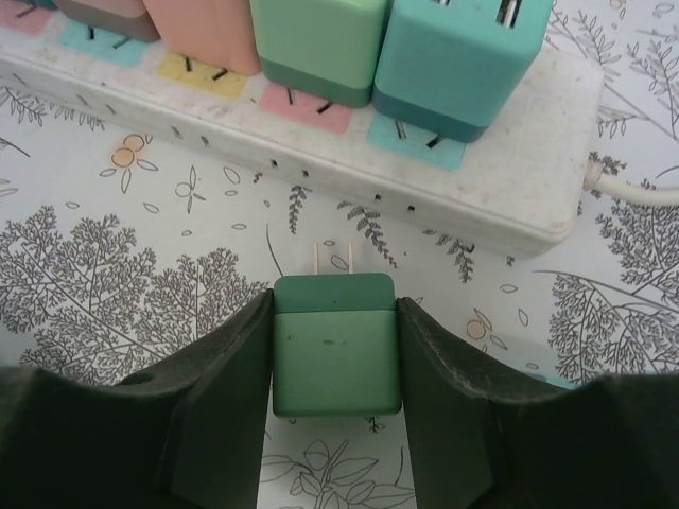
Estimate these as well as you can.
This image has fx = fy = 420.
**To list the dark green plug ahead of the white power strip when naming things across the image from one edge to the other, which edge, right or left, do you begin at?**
left

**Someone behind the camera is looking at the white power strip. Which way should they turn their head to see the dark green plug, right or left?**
left

